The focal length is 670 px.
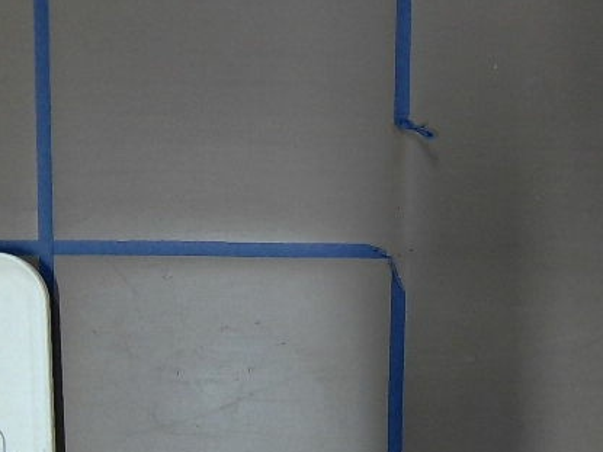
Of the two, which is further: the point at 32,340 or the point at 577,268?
the point at 32,340

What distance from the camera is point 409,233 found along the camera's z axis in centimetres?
45.1

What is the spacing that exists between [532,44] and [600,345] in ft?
0.682

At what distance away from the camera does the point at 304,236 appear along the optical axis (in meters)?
0.459

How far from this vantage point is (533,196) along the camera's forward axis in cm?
44.2

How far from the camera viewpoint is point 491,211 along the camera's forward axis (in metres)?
0.445

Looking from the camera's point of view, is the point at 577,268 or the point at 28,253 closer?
the point at 577,268

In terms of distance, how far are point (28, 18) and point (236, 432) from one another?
31.1 cm

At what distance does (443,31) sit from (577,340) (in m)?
0.227

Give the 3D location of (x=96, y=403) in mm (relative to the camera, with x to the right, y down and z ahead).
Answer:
(-141, 123, 476)

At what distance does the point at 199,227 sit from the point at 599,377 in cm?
29.2

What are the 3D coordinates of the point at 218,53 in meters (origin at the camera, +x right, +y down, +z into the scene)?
(-0.054, -0.114, 0.459)

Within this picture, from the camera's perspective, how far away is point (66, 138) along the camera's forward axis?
0.471 meters

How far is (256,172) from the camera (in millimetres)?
460

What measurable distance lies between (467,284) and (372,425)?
0.386 feet

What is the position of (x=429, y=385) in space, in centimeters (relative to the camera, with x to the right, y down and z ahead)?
(8.8, 11.0, 45.4)

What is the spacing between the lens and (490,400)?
0.451 meters

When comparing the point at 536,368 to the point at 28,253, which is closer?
the point at 536,368

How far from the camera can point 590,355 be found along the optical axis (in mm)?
443

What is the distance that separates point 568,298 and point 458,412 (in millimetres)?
109

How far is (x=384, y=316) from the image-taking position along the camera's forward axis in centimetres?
45.5
